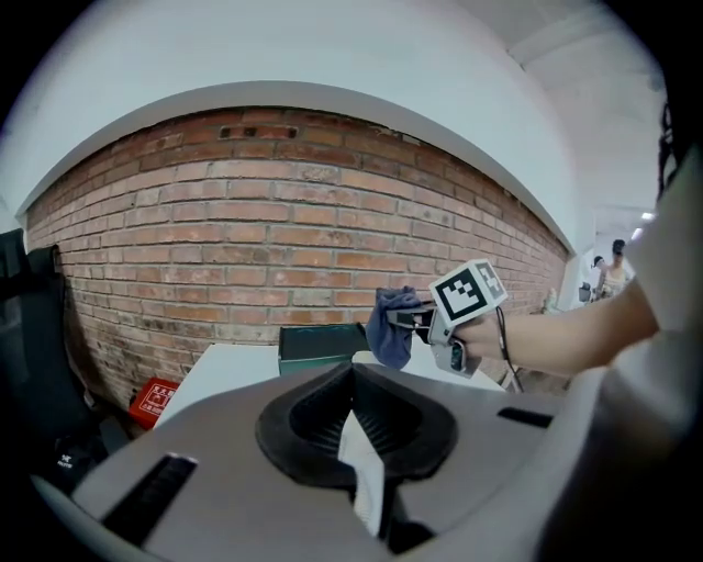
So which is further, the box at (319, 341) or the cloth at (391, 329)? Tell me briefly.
My answer is the box.

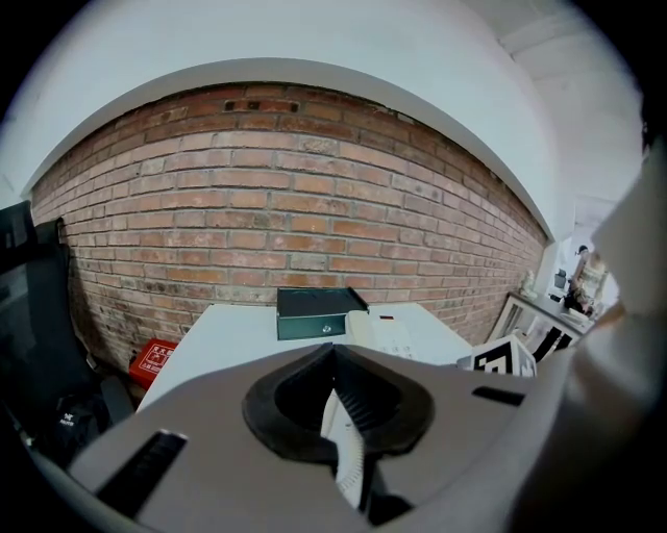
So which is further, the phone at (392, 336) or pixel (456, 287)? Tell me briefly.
My answer is pixel (456, 287).

